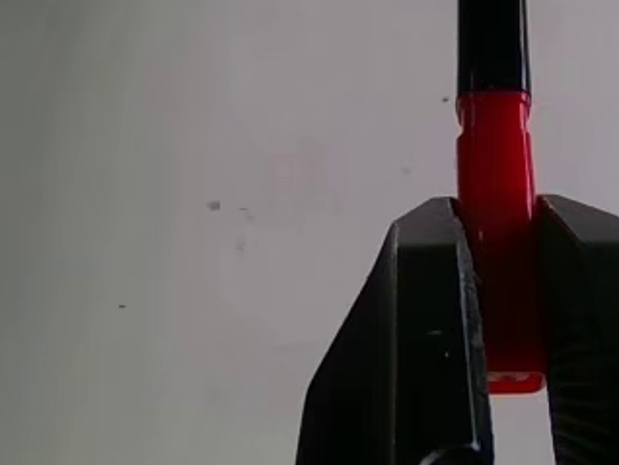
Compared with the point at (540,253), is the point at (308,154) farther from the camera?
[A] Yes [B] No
[A] Yes

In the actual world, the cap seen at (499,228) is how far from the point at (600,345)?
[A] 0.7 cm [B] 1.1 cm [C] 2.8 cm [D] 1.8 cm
[C] 2.8 cm

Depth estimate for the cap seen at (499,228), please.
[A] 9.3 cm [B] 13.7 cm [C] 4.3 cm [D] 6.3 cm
[A] 9.3 cm

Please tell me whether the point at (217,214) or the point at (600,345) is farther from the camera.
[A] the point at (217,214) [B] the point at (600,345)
[A] the point at (217,214)

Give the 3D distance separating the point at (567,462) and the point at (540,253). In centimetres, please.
2.4 cm

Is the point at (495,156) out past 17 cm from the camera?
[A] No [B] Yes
[A] No

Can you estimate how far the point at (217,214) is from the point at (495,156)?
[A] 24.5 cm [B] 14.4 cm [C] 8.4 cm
[C] 8.4 cm

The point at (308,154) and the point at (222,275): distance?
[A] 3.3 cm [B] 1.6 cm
[A] 3.3 cm

